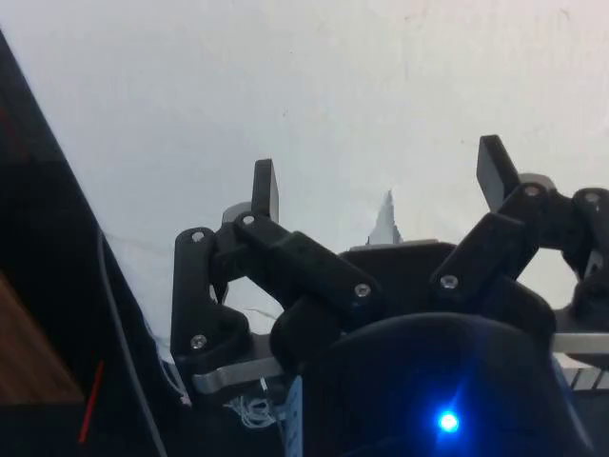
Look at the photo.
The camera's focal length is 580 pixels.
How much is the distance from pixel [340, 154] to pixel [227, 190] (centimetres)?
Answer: about 14.7 cm
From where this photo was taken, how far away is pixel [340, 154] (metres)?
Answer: about 0.663 m
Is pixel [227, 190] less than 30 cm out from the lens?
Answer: no
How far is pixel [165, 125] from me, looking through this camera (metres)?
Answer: about 0.639 m
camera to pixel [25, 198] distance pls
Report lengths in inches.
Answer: about 62.4 in
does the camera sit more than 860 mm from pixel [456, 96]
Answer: no
